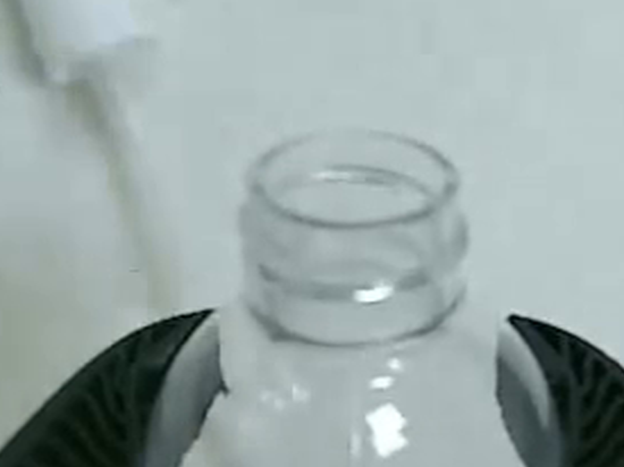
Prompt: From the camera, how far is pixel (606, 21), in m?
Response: Estimated at 0.234m.

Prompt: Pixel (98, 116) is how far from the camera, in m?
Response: Somewhere near 0.220m.

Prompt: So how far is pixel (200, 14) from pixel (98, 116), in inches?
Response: Roughly 1.2in.

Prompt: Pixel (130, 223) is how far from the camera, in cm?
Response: I'd estimate 22.1cm.

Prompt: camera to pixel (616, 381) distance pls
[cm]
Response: It's roughly 11.5cm from the lens.

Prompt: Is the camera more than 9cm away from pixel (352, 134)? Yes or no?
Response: Yes.

